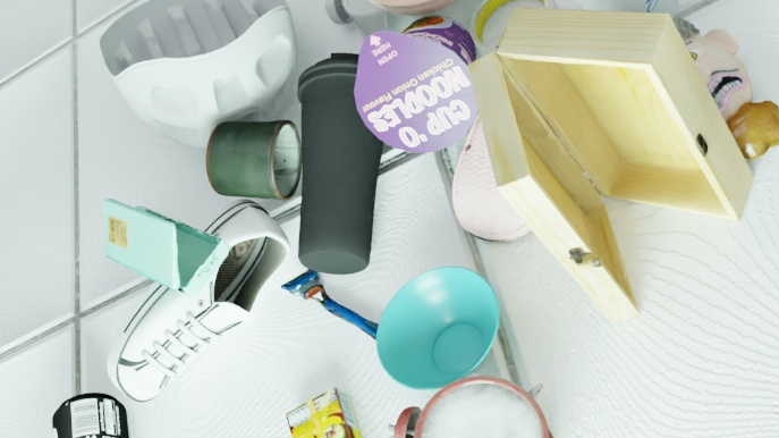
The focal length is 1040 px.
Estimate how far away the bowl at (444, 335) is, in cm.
94.1
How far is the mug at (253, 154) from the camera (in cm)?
113.2
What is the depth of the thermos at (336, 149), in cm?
109.2
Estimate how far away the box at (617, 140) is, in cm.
83.3
